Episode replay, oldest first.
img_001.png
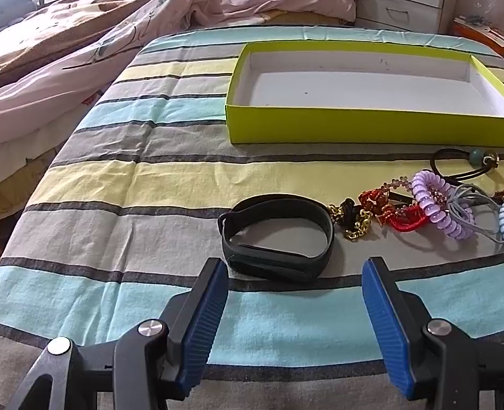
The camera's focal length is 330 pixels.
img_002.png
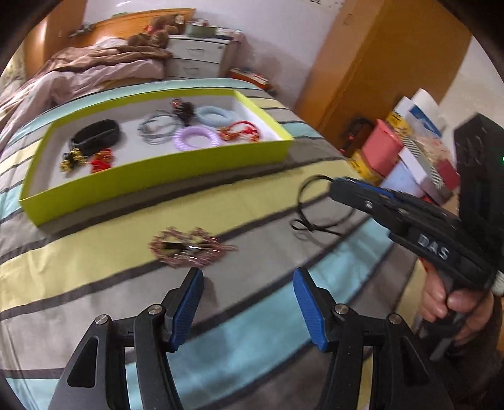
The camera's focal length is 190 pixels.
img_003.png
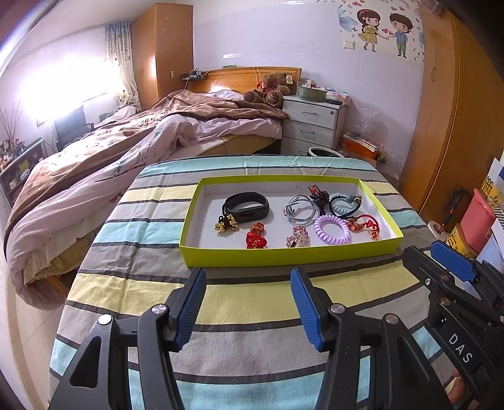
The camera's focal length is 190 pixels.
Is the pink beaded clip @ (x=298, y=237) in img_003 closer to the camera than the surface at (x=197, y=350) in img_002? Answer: No
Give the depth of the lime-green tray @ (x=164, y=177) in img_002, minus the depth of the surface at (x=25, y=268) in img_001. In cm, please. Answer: -3.3
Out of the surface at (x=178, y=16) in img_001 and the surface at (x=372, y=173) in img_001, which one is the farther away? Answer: surface at (x=178, y=16) in img_001
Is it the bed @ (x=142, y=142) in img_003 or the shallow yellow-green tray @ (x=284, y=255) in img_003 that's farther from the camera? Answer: bed
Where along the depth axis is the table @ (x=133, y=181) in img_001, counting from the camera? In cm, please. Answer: 23.3
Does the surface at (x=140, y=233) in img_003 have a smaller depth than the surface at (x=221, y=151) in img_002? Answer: No
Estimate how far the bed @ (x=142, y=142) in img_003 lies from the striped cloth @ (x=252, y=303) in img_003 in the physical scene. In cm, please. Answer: 71.2
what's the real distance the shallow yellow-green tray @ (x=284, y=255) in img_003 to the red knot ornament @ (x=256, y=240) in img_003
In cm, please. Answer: 4.1
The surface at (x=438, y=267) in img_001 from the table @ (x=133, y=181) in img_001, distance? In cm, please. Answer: 21.6
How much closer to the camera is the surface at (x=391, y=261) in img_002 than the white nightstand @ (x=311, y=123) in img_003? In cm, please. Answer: 94.0
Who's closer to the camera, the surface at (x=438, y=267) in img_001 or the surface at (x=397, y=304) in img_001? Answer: surface at (x=397, y=304) in img_001
